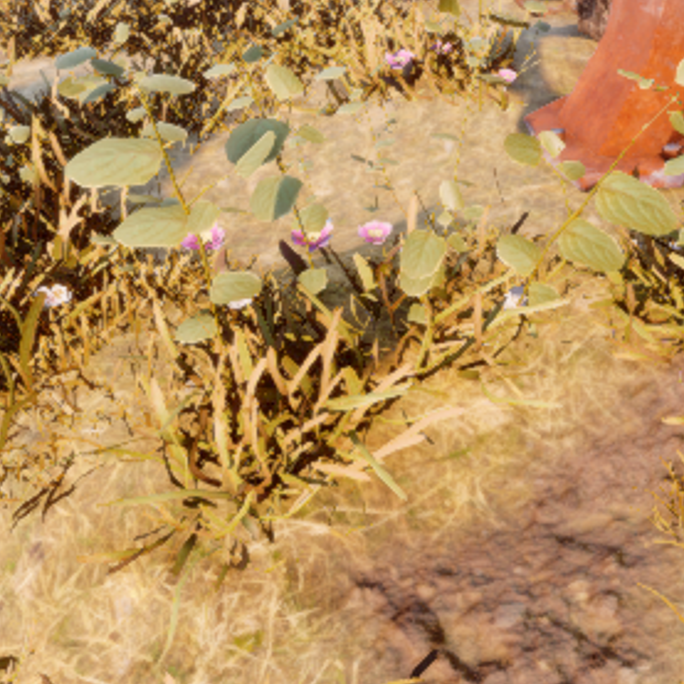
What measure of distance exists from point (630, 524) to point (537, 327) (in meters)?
1.98

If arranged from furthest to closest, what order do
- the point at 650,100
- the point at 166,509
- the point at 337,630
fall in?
the point at 650,100 → the point at 166,509 → the point at 337,630

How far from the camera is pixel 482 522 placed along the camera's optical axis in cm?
610

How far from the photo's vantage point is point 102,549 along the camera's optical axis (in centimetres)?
611

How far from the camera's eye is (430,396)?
6.75 metres

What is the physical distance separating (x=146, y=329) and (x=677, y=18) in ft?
20.8

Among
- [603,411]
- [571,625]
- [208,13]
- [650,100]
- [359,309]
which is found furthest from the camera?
[208,13]

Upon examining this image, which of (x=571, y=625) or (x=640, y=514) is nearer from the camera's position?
(x=571, y=625)

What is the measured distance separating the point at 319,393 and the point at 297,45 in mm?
7705

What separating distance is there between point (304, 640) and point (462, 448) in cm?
187

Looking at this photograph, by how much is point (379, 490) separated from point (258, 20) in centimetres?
1066

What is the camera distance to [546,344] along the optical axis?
6882 millimetres

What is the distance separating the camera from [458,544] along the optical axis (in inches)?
232

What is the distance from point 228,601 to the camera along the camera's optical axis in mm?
5732

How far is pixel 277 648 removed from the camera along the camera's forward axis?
5.58 m

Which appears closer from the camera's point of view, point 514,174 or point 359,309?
point 359,309

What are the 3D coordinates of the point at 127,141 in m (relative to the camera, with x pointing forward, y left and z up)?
(5.02, 1.26, 1.24)

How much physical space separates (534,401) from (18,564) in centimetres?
370

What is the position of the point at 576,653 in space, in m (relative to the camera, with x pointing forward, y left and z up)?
(4.78, -1.39, -1.77)

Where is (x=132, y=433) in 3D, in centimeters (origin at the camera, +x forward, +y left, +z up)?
(630, 141, -58)

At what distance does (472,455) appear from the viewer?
6.55 m

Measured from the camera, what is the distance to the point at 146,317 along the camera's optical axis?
751cm

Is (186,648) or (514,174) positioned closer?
(186,648)
